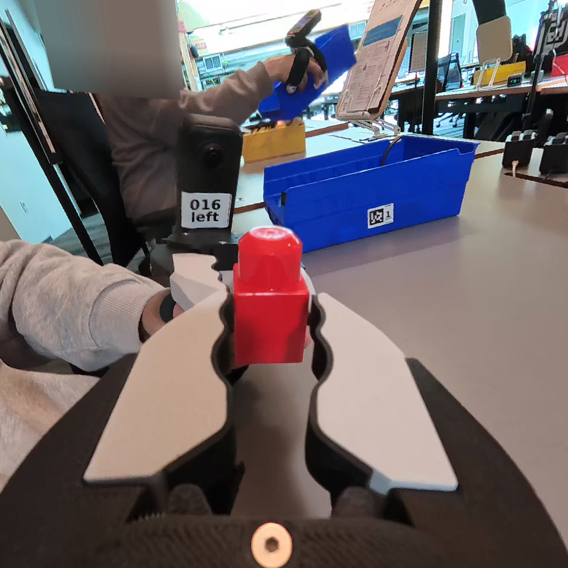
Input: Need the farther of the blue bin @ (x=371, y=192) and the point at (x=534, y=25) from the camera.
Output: The point at (x=534, y=25) sits farther back.
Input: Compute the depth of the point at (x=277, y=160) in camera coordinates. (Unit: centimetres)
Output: 138.1 cm or so.
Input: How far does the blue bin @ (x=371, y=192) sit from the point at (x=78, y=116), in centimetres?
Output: My estimate is 107.7 cm.
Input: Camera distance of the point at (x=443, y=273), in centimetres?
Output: That's 40.4 cm.
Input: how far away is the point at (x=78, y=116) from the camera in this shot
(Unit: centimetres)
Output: 110.8 cm or so.
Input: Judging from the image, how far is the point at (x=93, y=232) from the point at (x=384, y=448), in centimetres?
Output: roughly 431.5 cm
